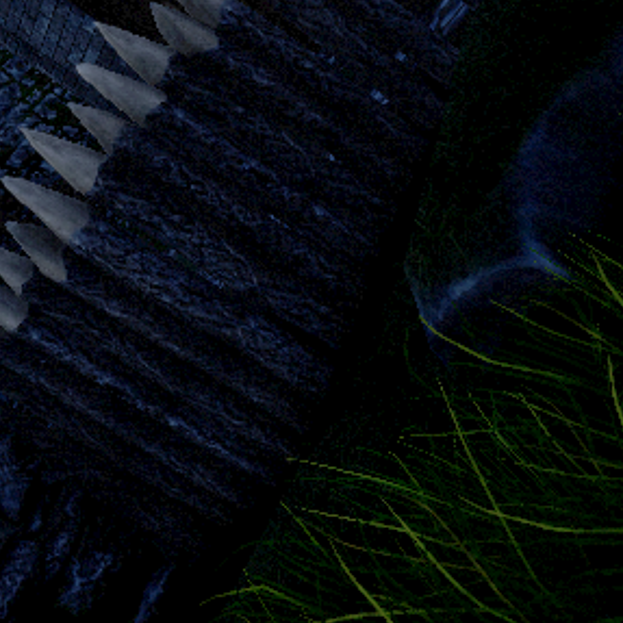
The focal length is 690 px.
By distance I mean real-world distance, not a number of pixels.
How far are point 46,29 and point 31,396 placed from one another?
6.27 meters

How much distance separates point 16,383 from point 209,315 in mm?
1361

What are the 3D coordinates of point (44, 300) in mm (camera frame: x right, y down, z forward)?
(-1497, -69, 3791)

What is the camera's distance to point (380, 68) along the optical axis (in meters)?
4.11

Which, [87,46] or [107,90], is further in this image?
[87,46]

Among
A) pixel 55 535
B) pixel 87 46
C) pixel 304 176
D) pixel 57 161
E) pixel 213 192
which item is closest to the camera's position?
pixel 57 161

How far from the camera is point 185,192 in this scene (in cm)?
361

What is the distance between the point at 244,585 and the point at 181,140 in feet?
7.25

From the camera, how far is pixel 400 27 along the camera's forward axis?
4.07m

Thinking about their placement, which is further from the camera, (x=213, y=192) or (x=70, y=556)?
(x=70, y=556)

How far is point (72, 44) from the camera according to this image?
28.1 ft

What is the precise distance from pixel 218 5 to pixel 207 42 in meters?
0.25

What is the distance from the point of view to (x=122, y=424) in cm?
422

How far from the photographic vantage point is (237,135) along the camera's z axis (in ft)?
12.5

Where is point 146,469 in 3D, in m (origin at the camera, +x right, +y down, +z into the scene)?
(-1.04, 0.96, 4.42)

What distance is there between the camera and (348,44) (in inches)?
158

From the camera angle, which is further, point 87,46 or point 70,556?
point 87,46

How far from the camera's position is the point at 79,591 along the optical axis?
4141mm

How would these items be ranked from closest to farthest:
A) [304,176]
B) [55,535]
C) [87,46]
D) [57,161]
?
[57,161], [304,176], [55,535], [87,46]

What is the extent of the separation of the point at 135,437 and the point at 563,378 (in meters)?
2.98

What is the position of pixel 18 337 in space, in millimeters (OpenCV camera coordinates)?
(-1705, 141, 3953)

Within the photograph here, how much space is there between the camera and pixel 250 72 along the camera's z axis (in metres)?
3.75

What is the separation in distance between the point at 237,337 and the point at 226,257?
44 centimetres
